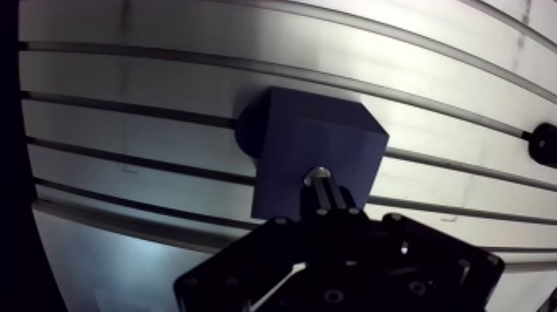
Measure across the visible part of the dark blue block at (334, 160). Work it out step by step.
True size ≈ 7.4 cm
Edge pixels: (261, 152), (378, 165)
Apparent size = sqrt((378 - 261)^2 + (165 - 152)^2) = 118 px
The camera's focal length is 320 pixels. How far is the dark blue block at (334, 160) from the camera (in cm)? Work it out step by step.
Depth = focal length * true size / apparent size = 320 * 7.4 / 118 = 20.1 cm
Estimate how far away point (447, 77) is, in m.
0.23
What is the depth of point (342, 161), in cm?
19.2
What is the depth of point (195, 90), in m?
0.24
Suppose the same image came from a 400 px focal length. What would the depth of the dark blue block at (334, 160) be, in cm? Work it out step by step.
Depth = focal length * true size / apparent size = 400 * 7.4 / 118 = 25.1 cm
